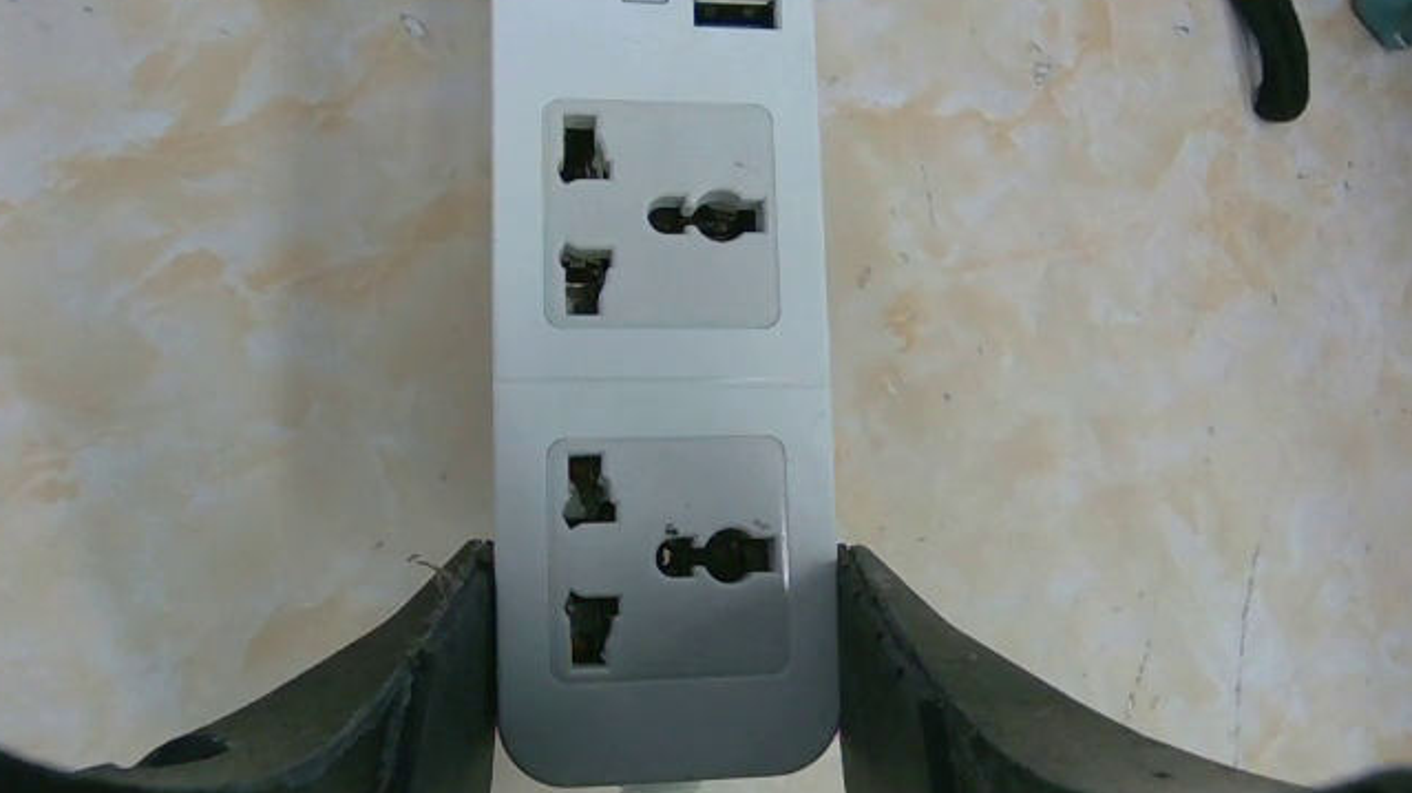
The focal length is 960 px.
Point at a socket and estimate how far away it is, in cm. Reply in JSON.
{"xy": [655, 166], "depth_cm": 13.7}
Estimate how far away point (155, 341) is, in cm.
17.5
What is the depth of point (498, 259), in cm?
13.4
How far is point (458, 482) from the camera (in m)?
0.192
